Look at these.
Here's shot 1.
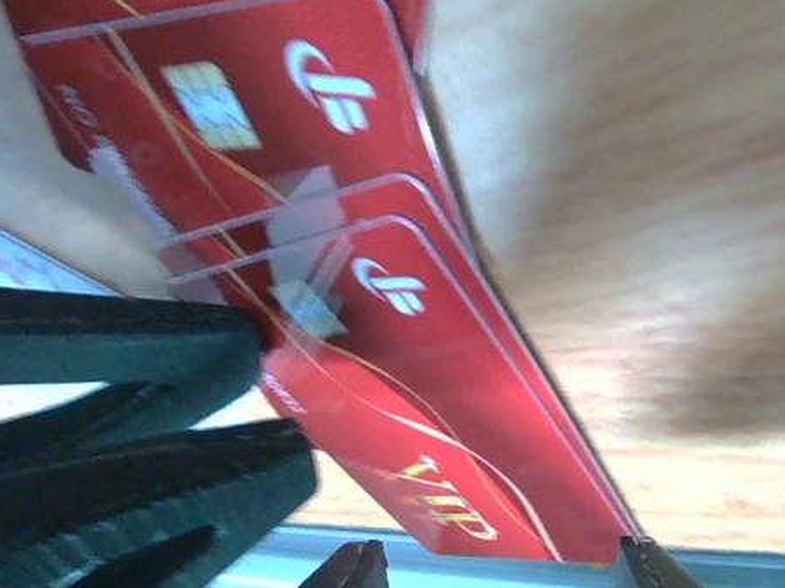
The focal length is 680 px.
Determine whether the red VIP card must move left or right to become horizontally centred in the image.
right
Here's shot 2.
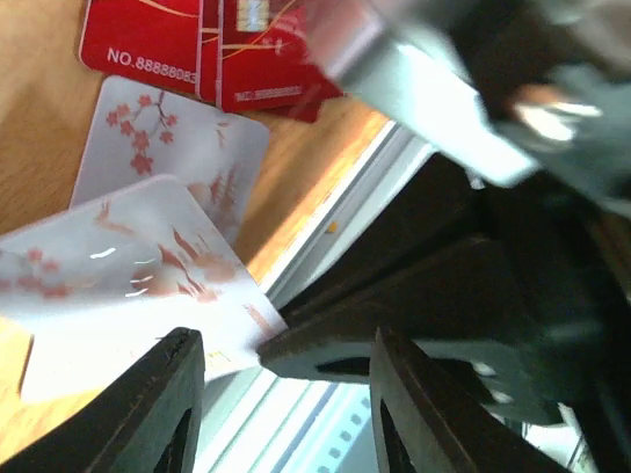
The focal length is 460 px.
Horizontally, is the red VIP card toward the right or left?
left
